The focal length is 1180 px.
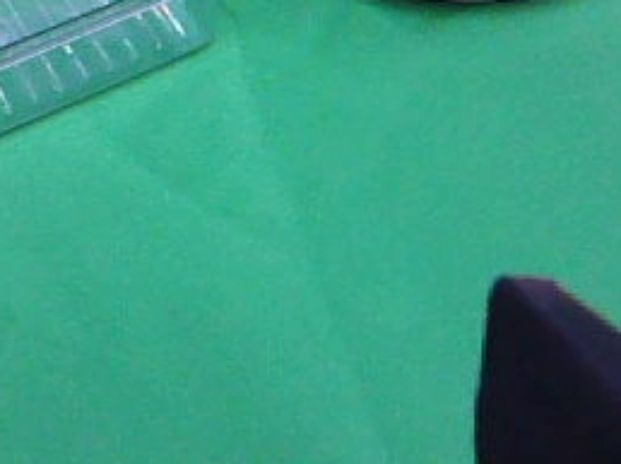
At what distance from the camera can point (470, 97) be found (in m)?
0.464

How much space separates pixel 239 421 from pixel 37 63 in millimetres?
143

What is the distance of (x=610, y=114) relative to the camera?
1.525 ft

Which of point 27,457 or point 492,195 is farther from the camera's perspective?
point 492,195

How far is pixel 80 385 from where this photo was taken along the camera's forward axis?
1.274 feet

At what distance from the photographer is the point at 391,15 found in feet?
1.590

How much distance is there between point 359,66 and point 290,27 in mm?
33

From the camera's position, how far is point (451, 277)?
1.381 ft

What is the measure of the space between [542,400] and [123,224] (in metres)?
0.323

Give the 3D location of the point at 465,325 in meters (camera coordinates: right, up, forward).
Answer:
(0.050, -0.030, 0.412)

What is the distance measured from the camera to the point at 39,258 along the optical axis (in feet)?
1.350

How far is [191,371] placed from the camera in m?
0.394

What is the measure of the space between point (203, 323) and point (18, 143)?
0.335 ft

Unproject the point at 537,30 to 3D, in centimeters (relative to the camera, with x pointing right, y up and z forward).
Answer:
(9.1, 8.1, 48.6)

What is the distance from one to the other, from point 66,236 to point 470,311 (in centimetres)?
14.0

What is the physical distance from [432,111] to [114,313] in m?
0.146

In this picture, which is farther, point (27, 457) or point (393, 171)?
point (393, 171)

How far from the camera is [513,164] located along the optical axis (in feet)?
1.473

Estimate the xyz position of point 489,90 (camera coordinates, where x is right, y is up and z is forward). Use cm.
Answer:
(6.9, 5.5, 46.7)

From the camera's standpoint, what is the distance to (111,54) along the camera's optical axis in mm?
438

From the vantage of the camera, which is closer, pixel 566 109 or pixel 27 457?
pixel 27 457
